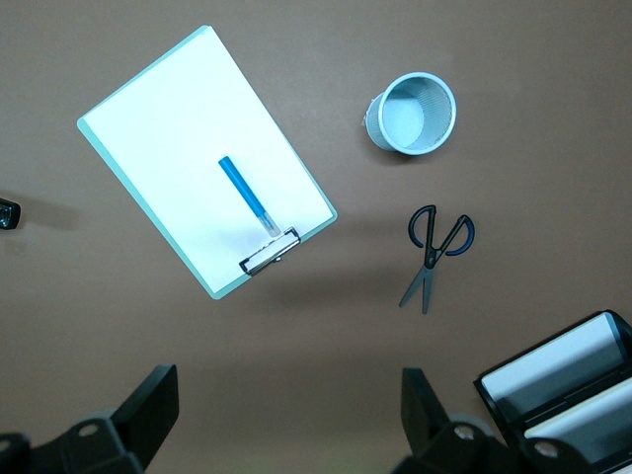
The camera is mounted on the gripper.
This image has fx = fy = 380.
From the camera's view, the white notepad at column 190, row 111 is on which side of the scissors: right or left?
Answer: Left.
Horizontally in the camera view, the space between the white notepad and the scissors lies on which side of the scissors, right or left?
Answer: Left.
